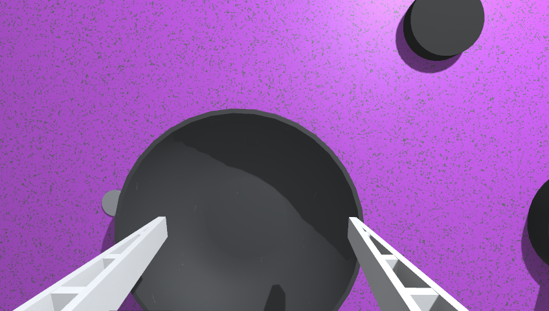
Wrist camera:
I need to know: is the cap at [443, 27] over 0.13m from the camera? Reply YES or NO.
YES
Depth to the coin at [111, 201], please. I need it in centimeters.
From the lens, the coin at [111, 201] is about 22.1cm away.
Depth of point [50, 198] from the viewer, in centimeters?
Point [50, 198] sits 22.5cm from the camera.
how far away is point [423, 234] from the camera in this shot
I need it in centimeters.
From the lens, point [423, 234] is about 21.9cm away.
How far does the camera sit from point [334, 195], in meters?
Looking through the camera, point [334, 195] is about 0.194m away.
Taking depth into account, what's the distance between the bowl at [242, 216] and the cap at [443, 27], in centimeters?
The real-world distance between the bowl at [242, 216] and the cap at [443, 27] is approximately 20.9cm.
